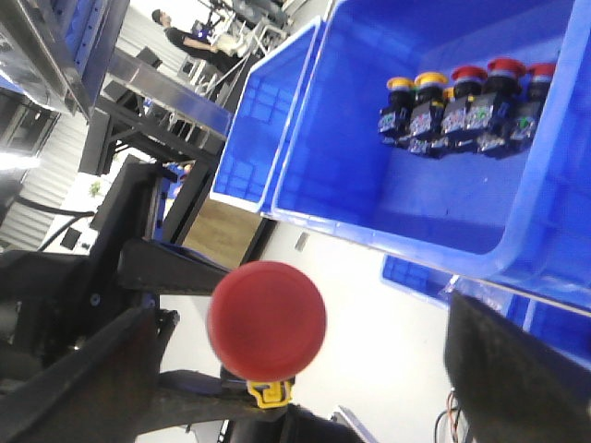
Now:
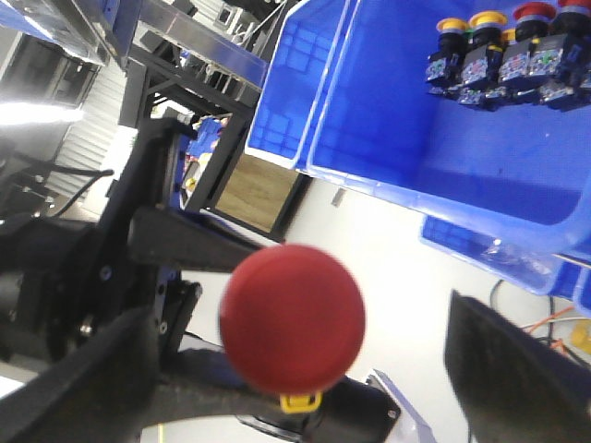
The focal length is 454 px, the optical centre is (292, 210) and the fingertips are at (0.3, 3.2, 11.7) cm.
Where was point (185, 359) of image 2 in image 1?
[165, 377]
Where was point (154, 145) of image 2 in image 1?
[139, 187]
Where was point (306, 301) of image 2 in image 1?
[276, 306]
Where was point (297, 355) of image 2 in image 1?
[270, 348]
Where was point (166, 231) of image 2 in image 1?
[152, 259]
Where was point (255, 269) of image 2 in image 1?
[237, 281]
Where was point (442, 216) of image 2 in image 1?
[395, 251]
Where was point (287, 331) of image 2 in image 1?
[261, 330]
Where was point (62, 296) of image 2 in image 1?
[57, 319]
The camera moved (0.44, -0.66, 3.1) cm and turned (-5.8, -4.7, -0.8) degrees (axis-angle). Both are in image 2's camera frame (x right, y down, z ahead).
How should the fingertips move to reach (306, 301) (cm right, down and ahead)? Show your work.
In image 1: (276, 306)
Lens distortion: small
Corrected for the turn = (276, 306) rotated by (5.8, 4.7, 0.8) degrees = (312, 259)
Shift in y = 259 - 301 = -42 px
Pixels from centre = 259 - 210 = 49 px
Depth = (focal length · move down - pixels from centre · move ahead) / shift = (454 · (-0.66) - 49 · 3.1) / (-42) = (-299.64 - 151.9) / (-42) = -451.54 / (-42) = 10.8 cm
Right of the camera = (x - centre x) · depth / focal length = (306 - 292) · 10.8 / 454 = 0.3 cm
Down from the camera = (y - centre y) · depth / focal length = (301 - 210) · 10.8 / 454 = 2.2 cm
Offset = (right, down, depth) - fingertips = (0.3, 2.2, 10.8) - (0.3, 3.2, 11.7) = (0.0, -1.0, -0.9) cm
Between the fingers? maybe
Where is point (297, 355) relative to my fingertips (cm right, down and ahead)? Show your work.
In image 1: (270, 348)
Lens distortion: small
Corrected for the turn = (270, 348) rotated by (5.8, 4.7, 0.8) degrees = (306, 299)
Shift in y = 299 - 355 = -56 px
Pixels from centre = 299 - 210 = 89 px
Depth = (focal length · move down - pixels from centre · move ahead) / shift = (454 · (-0.66) - 89 · 3.1) / (-56) = (-299.64 - 275.9) / (-56) = -575.54 / (-56) = 10.3 cm
Right of the camera = (x - centre x) · depth / focal length = (297 - 292) · 10.3 / 454 = 0.1 cm
Down from the camera = (y - centre y) · depth / focal length = (355 - 210) · 10.3 / 454 = 3.3 cm
Offset = (right, down, depth) - fingertips = (0.1, 3.3, 10.3) - (0.3, 3.2, 11.7) = (-0.2, 0.1, -1.4) cm
Between the fingers? yes
